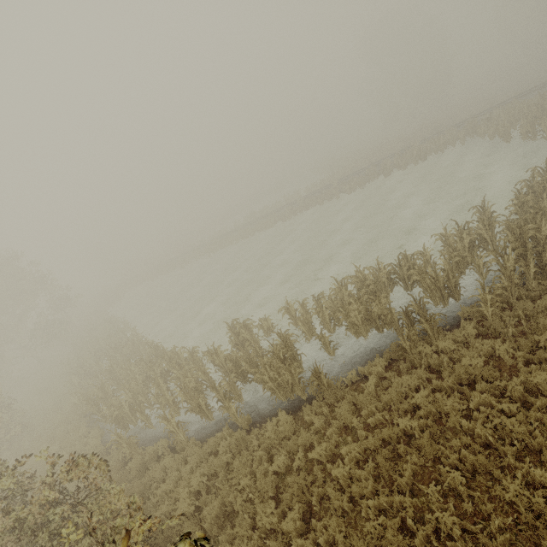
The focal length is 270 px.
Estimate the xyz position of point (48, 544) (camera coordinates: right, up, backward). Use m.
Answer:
(-4.55, -5.46, -5.52)

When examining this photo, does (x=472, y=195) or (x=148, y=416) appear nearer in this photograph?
(x=148, y=416)

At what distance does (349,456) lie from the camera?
675cm

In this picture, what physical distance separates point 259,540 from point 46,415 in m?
17.6

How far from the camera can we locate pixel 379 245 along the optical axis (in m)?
17.6

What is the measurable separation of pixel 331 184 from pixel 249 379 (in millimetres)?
31014

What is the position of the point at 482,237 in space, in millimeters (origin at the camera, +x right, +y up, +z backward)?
(8148, 1416, -10664)

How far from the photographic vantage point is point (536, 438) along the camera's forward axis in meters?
5.30

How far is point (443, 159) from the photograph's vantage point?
1010 inches

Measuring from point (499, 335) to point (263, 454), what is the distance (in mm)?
7606

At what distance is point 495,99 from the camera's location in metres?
33.5

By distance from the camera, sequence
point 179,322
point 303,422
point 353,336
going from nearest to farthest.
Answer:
point 303,422 → point 353,336 → point 179,322

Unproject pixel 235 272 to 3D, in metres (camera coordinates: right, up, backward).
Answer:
(-3.88, 0.13, -27.91)

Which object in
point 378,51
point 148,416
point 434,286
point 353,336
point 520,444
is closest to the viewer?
point 520,444

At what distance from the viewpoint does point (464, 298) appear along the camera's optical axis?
9773 millimetres

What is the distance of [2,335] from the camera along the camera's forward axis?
26625 mm

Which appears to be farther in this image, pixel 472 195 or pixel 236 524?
pixel 472 195

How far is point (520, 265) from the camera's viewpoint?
8.91 m

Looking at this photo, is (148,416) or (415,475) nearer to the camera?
(415,475)

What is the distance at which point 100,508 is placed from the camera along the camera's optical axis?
6.55m
